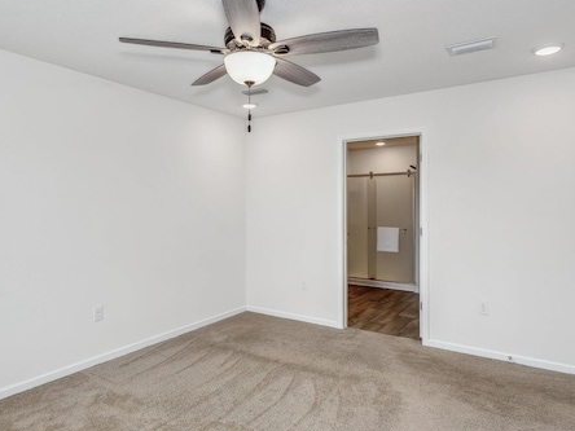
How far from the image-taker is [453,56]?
3002 millimetres

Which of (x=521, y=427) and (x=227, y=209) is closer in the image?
(x=521, y=427)

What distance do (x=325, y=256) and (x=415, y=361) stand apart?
146cm

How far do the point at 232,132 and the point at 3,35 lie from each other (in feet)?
8.68

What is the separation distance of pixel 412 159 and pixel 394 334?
3.22 metres

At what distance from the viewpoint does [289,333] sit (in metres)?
4.27

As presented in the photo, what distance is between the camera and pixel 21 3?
2.07 meters

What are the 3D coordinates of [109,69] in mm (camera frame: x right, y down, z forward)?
(-1442, -1183, 3109)

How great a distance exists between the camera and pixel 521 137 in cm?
352

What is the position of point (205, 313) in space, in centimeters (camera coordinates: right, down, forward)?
(-94, 111, 448)

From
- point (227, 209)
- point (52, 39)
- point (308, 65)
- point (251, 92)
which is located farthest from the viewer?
point (227, 209)

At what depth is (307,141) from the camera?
182 inches

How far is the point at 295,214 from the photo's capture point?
4750 millimetres

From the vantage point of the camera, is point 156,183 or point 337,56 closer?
point 337,56

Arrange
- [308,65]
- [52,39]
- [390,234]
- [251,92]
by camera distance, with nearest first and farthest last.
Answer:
1. [52,39]
2. [308,65]
3. [251,92]
4. [390,234]

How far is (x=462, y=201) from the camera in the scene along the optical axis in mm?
3794

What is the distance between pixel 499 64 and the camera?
3.18m

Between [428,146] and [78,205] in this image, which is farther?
[428,146]

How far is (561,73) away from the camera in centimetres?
334

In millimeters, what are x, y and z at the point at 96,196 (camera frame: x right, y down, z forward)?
(-1644, -168, 3325)

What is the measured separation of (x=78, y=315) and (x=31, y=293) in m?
0.45

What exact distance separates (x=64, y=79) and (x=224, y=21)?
159 centimetres

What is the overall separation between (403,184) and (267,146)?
9.15 ft
